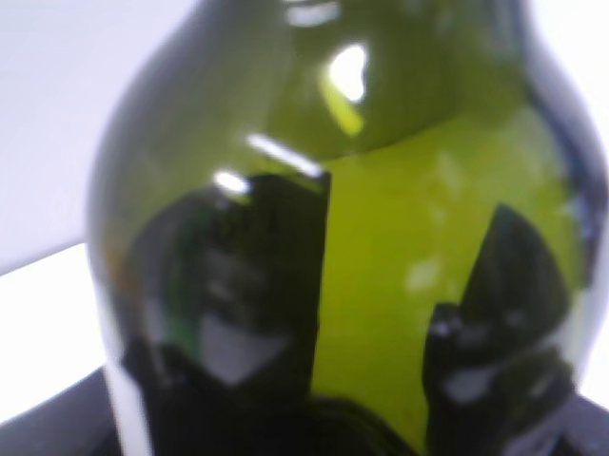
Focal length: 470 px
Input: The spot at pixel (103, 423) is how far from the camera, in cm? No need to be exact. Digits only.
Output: 7
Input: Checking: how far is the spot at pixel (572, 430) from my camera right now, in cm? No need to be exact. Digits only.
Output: 7
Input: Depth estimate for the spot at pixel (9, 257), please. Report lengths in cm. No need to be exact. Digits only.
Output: 27
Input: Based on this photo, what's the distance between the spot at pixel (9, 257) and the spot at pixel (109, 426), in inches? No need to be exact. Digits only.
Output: 10
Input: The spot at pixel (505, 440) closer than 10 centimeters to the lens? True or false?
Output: true
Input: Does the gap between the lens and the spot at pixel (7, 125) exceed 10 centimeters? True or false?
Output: true
